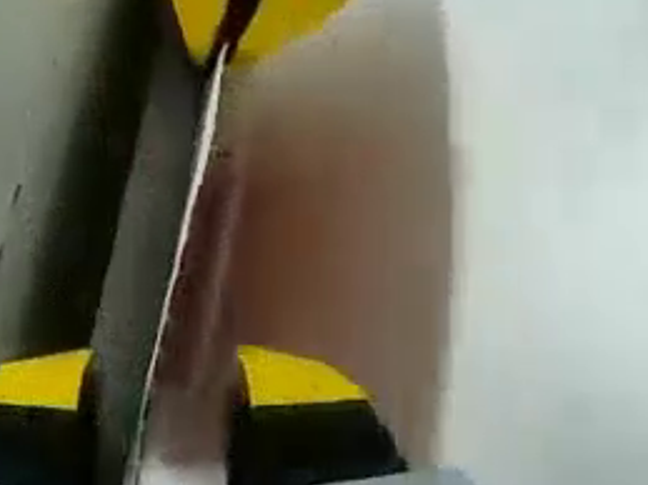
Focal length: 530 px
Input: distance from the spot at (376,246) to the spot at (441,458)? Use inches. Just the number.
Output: 3.2
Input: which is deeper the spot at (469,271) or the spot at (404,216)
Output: spot at (404,216)
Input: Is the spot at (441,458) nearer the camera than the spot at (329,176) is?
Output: yep
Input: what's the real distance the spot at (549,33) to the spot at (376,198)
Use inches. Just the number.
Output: 3.4
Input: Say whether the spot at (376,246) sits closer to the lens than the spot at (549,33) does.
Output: nope
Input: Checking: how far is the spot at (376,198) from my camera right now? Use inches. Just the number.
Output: 7.8
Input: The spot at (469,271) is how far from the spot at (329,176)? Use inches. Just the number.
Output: 3.3
